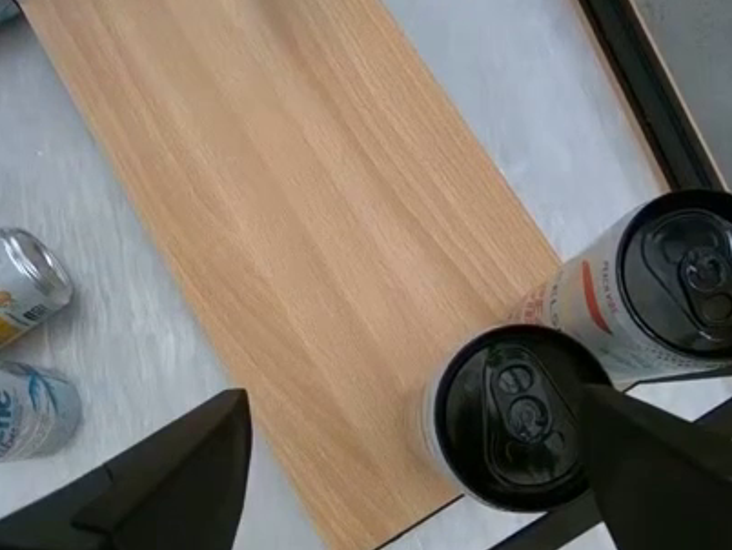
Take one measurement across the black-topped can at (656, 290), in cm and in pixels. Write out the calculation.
Real size ≈ 5.1 cm
Opposite edges: (610, 230), (716, 367)
Size in the image = sqrt((716 - 610)^2 + (367 - 230)^2) = 173 px
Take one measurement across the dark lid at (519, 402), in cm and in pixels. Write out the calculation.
Real size ≈ 5.3 cm
Opposite edges: (496, 505), (537, 327)
Size in the image = sqrt((537 - 496)^2 + (505 - 327)^2) = 183 px
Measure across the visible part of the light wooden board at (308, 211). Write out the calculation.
Real size ≈ 19.2 cm
Opposite edges: (180, 285), (463, 123)
Size in the image = sqrt((463 - 180)^2 + (285 - 123)^2) = 326 px
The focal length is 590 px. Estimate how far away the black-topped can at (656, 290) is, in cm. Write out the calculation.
Distance from the camera = focal length * real size / size in the image = 590 * 5.1 / 173 = 17.4 cm
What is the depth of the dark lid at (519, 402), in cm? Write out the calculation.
Distance from the camera = focal length * real size / size in the image = 590 * 5.3 / 183 = 17.1 cm
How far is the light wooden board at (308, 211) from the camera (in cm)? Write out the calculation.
Distance from the camera = focal length * real size / size in the image = 590 * 19.2 / 326 = 34.7 cm
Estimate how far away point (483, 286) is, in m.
0.336
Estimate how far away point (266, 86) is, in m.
0.360
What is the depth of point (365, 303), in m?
0.336
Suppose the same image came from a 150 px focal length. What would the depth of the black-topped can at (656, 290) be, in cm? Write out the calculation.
Distance from the camera = focal length * real size / size in the image = 150 * 5.1 / 173 = 4.4 cm
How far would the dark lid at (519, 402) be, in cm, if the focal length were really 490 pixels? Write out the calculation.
Distance from the camera = focal length * real size / size in the image = 490 * 5.3 / 183 = 14.2 cm
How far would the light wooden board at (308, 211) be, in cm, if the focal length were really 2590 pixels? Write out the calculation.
Distance from the camera = focal length * real size / size in the image = 2590 * 19.2 / 326 = 152.5 cm
